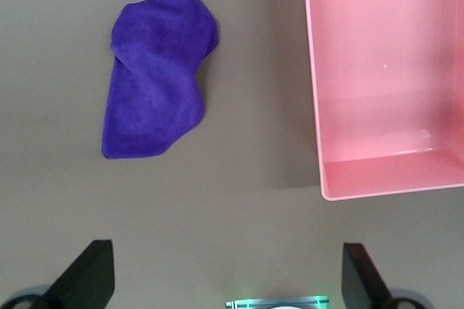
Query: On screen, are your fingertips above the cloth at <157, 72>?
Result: no
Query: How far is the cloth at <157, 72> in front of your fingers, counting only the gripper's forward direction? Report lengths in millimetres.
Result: 418
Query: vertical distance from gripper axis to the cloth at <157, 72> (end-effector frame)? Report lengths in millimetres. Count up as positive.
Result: +65
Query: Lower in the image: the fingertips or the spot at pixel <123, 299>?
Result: the spot at pixel <123, 299>
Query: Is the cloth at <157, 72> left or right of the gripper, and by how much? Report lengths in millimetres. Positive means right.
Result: -132
